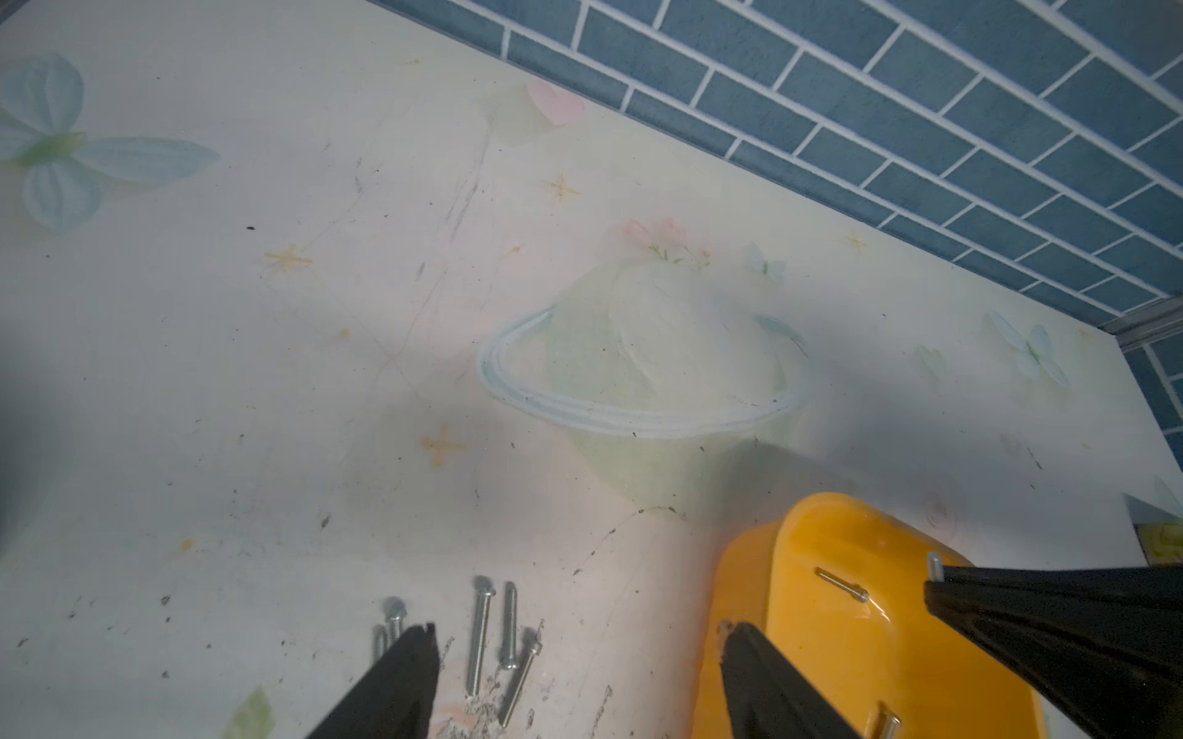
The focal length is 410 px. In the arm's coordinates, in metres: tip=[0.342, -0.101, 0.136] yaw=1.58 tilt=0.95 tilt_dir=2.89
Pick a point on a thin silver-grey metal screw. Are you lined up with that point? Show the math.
Thin silver-grey metal screw: pixel (487, 591)
Spot straight below the gripper: (491, 614)
Error right in the image ≈ -0.003 m
Error up in the image ≈ 0.009 m
Image right, in the arm's axes = (cos(yaw), sin(yaw)) = (cos(1.58), sin(1.58)) = (-0.009, 1.000)
Image up, in the arm's axes = (-sin(yaw), cos(yaw)) = (-1.000, -0.009)
Move = error right × image right + error up × image up = -0.003 × (-0.009, 1.000) + 0.009 × (-1.000, -0.009) = (-0.009, -0.003) m
Target = tip + move = (0.342, -0.101) + (-0.009, -0.003) = (0.333, -0.104) m
Length of the move = √((-0.009)² + (-0.003)²) = 0.009 m
Lined up (within 0.02 m)? 0.009 < 0.02, so yes
